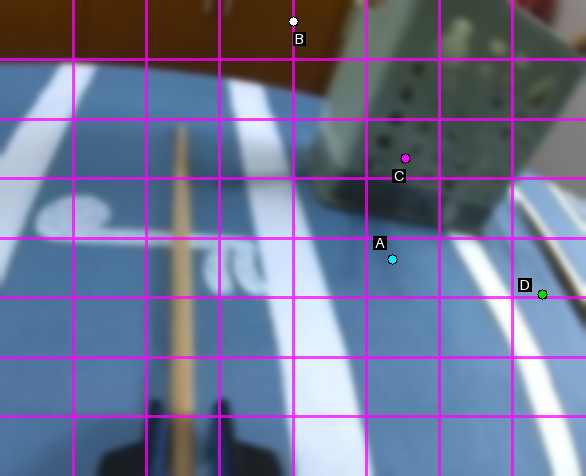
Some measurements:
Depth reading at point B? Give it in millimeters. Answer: 1264 millimetres
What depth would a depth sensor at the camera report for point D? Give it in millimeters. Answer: 266 millimetres
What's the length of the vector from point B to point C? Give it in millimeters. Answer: 1219 millimetres
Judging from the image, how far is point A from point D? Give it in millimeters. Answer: 132 millimetres
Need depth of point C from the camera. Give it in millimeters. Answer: 230 millimetres
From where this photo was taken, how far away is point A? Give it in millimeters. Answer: 225 millimetres
